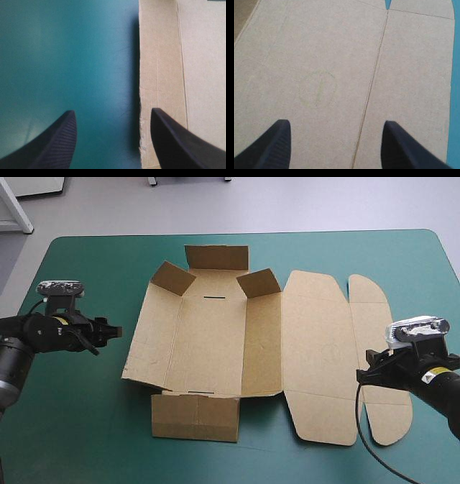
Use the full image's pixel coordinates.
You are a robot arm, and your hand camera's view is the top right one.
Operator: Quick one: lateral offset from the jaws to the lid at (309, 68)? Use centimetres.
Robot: 3.6 centimeters to the left
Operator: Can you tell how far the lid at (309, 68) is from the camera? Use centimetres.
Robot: 34.9 centimeters
